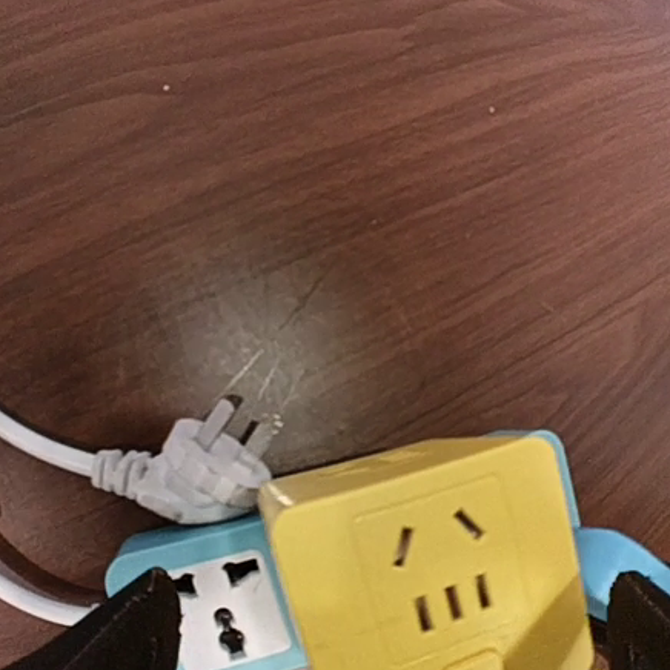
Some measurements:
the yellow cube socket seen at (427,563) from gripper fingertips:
0.013m.
